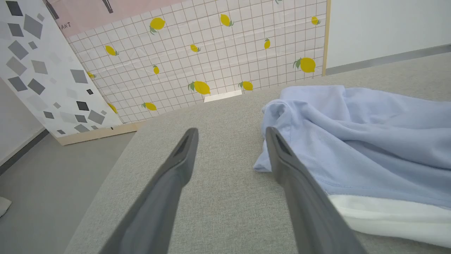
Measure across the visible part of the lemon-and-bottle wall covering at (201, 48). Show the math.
Physical span ≈ 123.0 cm
Edge pixels: (88, 71), (325, 24)
Span in the image = √((325 - 88)² + (71 - 24)²) = 242 px
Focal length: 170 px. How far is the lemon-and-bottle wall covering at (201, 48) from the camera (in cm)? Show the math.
Distance from the camera = focal length × physical span / span in the image = 170 × 123.0 / 242 = 86.4 cm
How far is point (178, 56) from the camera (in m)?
0.870
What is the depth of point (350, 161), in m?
0.184
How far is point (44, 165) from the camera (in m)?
1.108
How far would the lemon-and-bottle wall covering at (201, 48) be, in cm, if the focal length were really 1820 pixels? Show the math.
Distance from the camera = focal length × physical span / span in the image = 1820 × 123.0 / 242 = 925.0 cm
